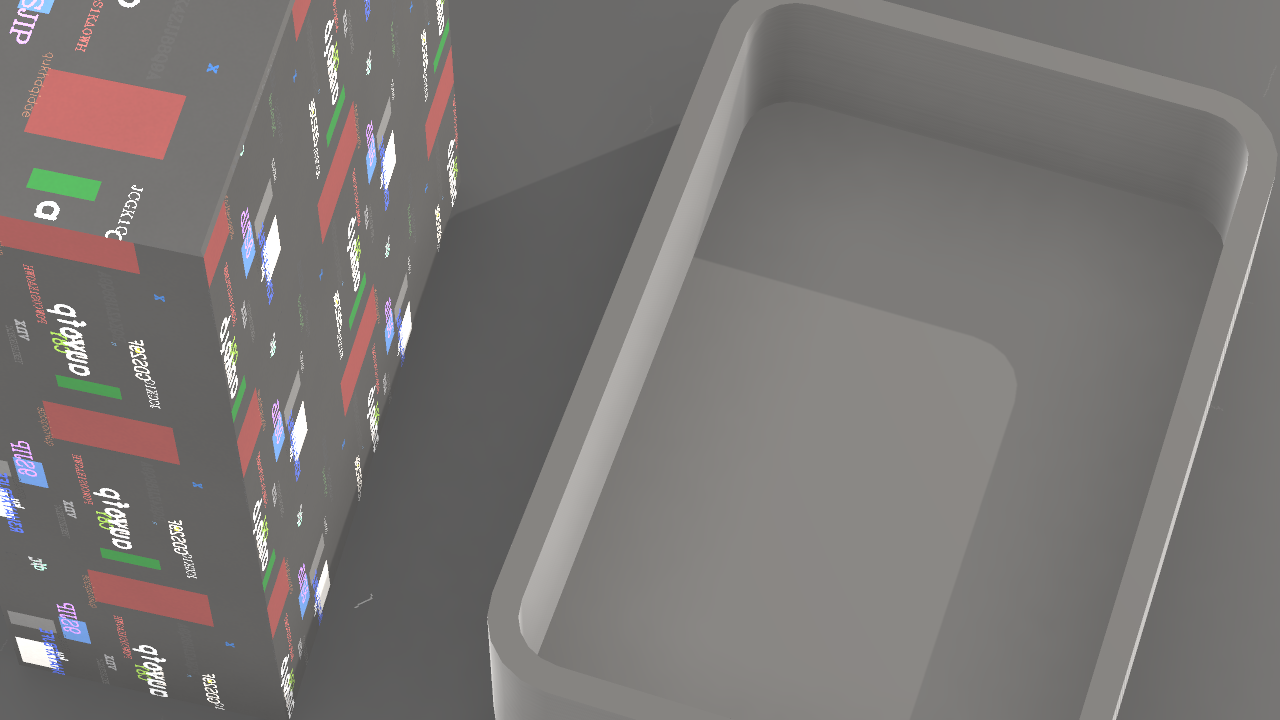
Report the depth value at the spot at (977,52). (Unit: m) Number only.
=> 0.942
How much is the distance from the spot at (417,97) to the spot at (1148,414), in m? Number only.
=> 0.201
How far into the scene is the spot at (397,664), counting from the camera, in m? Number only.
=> 0.903
